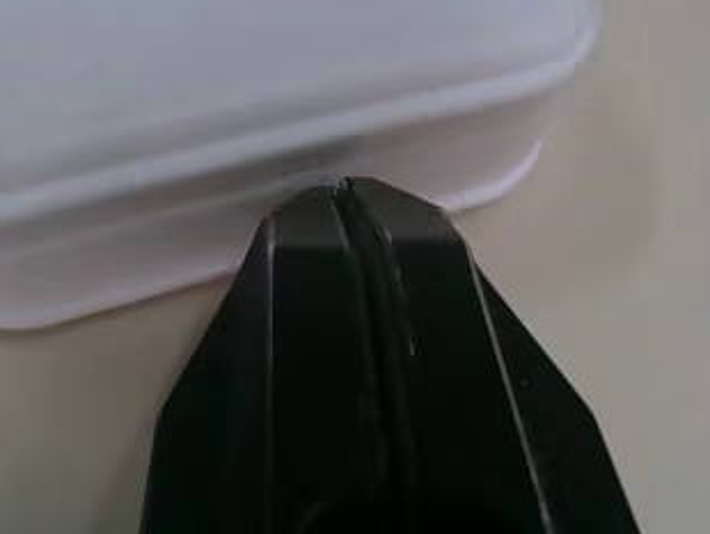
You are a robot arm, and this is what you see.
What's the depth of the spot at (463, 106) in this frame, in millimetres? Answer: Approximately 92 millimetres.
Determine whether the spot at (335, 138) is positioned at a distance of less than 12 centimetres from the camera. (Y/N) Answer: Y
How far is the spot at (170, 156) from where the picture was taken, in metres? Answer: That's 0.082 metres.
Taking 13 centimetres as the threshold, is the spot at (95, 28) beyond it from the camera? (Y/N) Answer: N
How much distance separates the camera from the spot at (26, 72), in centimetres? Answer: 8.1 centimetres from the camera.
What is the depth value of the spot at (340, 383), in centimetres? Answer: I'd say 6.3 centimetres.
